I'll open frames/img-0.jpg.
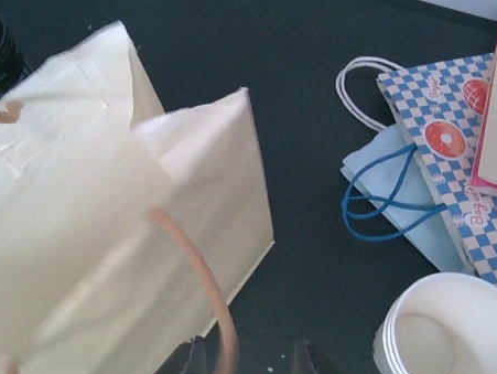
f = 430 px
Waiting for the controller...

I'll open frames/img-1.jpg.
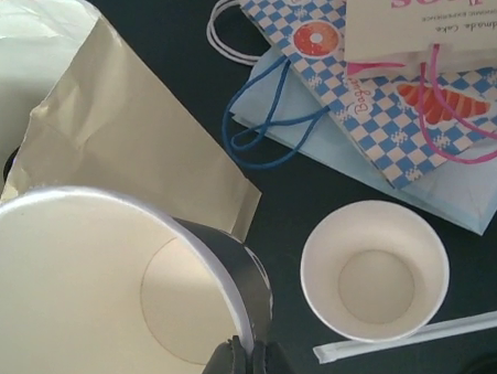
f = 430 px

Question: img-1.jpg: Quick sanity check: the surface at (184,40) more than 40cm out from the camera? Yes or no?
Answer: Yes

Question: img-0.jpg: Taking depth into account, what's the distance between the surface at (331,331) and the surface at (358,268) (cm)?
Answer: Approx. 7.0cm

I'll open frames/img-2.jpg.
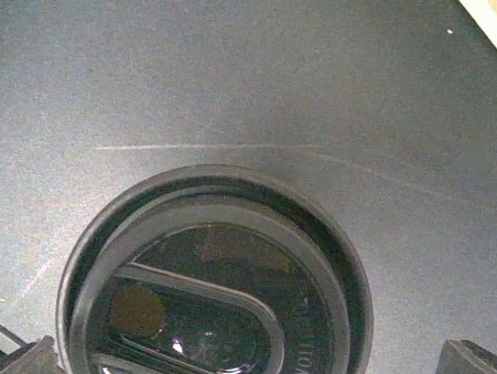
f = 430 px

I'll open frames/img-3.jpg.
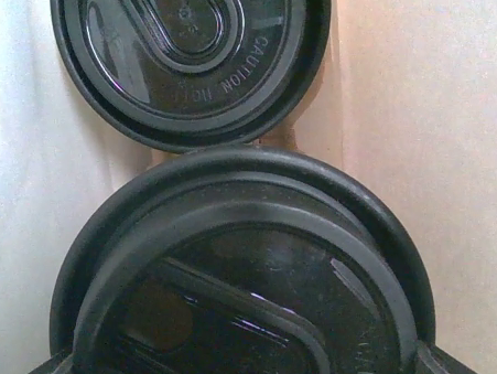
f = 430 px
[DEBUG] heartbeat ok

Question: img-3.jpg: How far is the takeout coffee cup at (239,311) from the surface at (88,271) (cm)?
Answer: Approx. 3.8cm

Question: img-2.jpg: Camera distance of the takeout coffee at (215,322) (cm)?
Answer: Approx. 10.9cm

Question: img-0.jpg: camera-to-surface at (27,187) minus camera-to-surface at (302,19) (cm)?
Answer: Approx. -38.1cm

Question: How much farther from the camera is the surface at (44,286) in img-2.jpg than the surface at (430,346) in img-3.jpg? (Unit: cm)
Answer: 14.3cm

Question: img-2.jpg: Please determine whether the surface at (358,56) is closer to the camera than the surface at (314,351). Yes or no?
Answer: No

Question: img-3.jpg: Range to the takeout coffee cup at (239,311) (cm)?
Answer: Approx. 8.6cm

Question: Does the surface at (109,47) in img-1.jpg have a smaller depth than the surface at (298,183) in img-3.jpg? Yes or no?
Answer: No

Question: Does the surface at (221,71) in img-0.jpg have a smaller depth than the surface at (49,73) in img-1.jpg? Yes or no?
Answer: No

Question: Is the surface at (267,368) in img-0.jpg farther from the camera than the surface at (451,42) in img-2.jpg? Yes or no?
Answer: Yes

